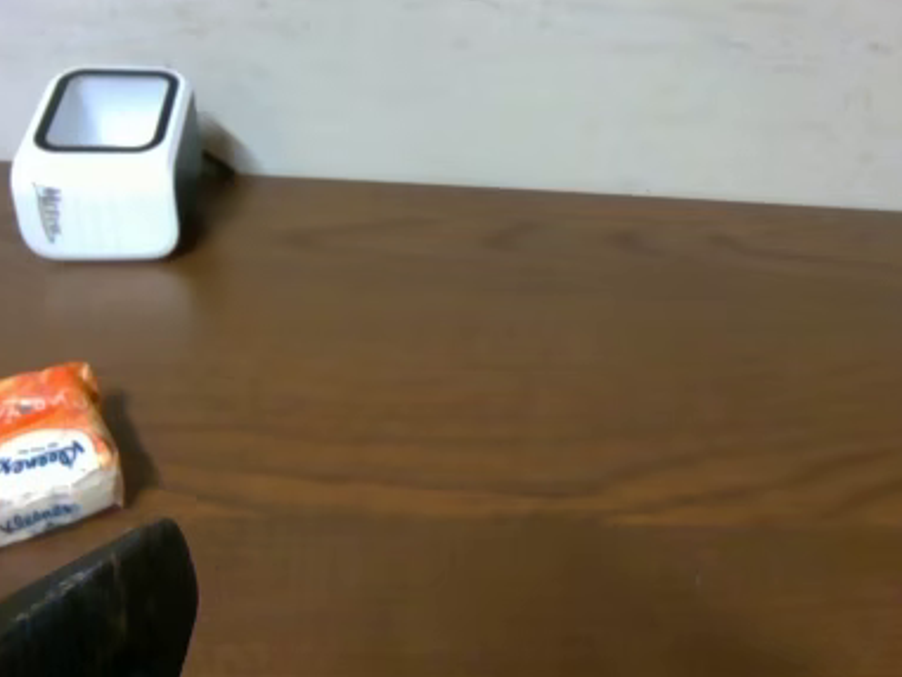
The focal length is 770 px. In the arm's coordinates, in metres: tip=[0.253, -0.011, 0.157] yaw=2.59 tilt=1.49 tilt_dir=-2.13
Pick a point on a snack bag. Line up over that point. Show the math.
Snack bag: at (41, 479)
Spot straight below the gripper: below the image
Error right in the image: about -0.185 m
Error up in the image: about 0.147 m
Image right, in the arm's axes = (cos(yaw), sin(yaw)) = (cos(2.59), sin(2.59)) = (-0.852, 0.524)
Image up, in the arm's axes = (-sin(yaw), cos(yaw)) = (-0.524, -0.852)
Move = error right * image right + error up * image up = -0.185 * (-0.852, 0.524) + 0.147 * (-0.524, -0.852) = (0.081, -0.222) m
Target = tip + move = (0.253, -0.011) + (0.081, -0.222) = (0.334, -0.233) m
Distance to move = sqrt(0.081^2 + (-0.222)^2) = 0.236 m
Already lined up (within 0.02 m)? 0.236 >= 0.02, so no
